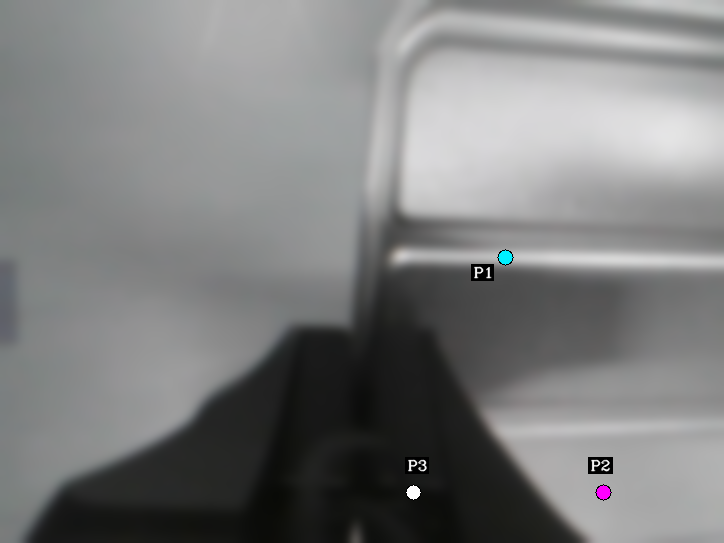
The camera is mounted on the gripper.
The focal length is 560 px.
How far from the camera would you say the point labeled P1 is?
12.7 centimetres

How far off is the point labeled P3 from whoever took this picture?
6.7 centimetres

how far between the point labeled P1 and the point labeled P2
7.6 centimetres

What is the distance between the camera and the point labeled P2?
15.0 centimetres

